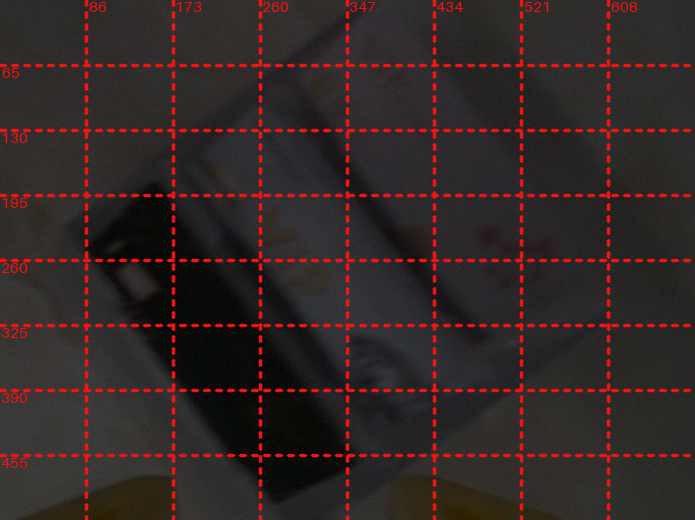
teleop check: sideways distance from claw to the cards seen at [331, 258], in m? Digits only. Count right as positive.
0.014
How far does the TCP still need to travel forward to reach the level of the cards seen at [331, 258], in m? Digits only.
0.120
